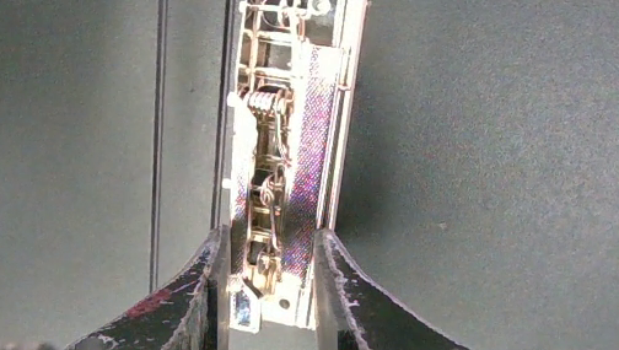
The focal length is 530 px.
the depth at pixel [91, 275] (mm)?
Somewhere near 176 mm.
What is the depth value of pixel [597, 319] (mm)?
The depth is 146 mm.
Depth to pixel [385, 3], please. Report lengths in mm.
Roughly 134 mm.
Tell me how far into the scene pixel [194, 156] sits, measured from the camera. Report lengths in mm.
Maybe 156 mm.
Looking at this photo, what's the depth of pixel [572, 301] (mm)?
That's 146 mm.
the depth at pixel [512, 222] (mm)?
It's 143 mm away.
